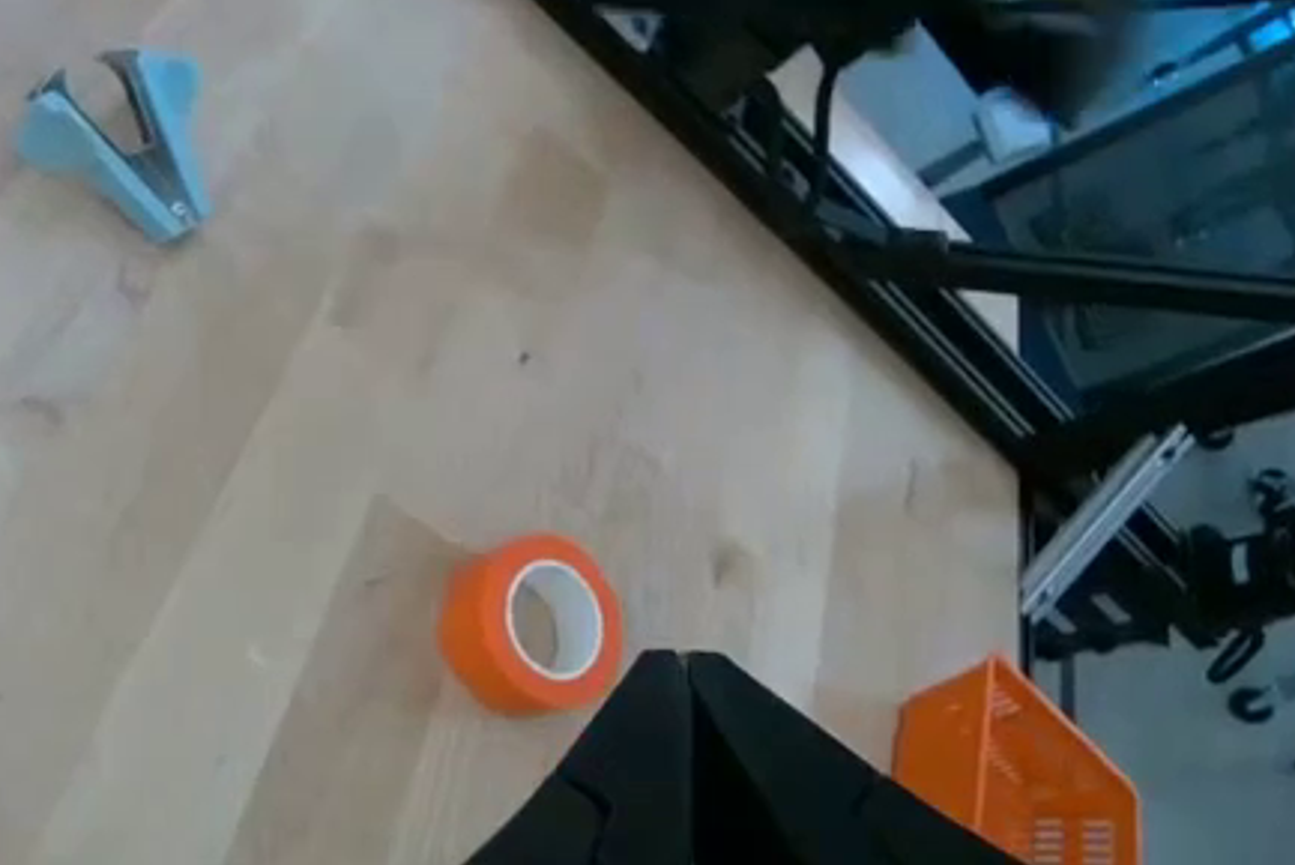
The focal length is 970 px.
Question: If the robot clears objects from right to left in the image, which does it pick first, the orange tape at (524,686) or the small blue stapler remover at (145,178)?
[a] the orange tape
[b] the small blue stapler remover
Answer: a

Question: In a copy of this image mirrored top-to-bottom, is the small blue stapler remover at (145,178) to the left or right of the orange tape at (524,686)?
[a] right
[b] left
Answer: b

Question: Turn the image a quarter turn anticlockwise: which of the small blue stapler remover at (145,178) or the orange tape at (524,686) is then nearer the left-hand edge?
[a] the orange tape
[b] the small blue stapler remover
Answer: b

Question: If rows were numbered upward starting from the bottom edge, which of the orange tape at (524,686) or the small blue stapler remover at (145,178) would be in a higher-numbered row?
[a] the orange tape
[b] the small blue stapler remover
Answer: b

